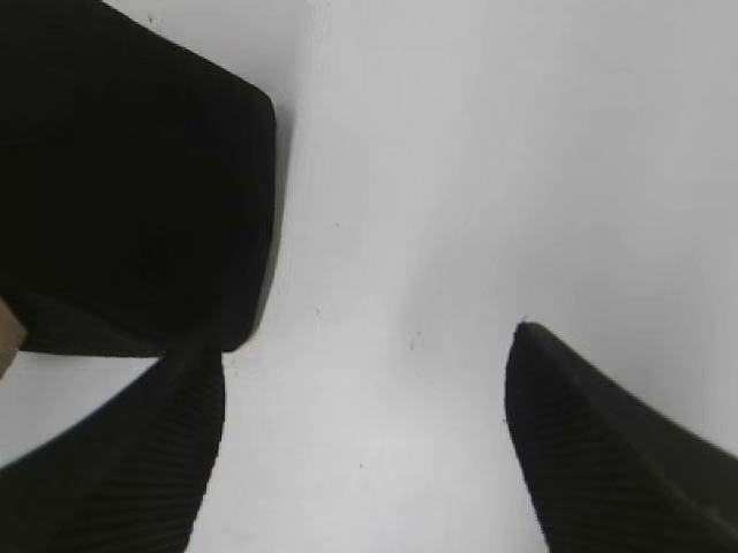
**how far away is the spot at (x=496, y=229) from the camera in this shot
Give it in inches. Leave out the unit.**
12

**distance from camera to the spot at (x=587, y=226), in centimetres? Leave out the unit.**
31

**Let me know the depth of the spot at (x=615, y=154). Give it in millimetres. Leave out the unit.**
307

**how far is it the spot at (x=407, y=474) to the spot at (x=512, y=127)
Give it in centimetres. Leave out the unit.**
20

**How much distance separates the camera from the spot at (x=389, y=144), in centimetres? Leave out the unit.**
33

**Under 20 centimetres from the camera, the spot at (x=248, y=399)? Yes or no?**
no

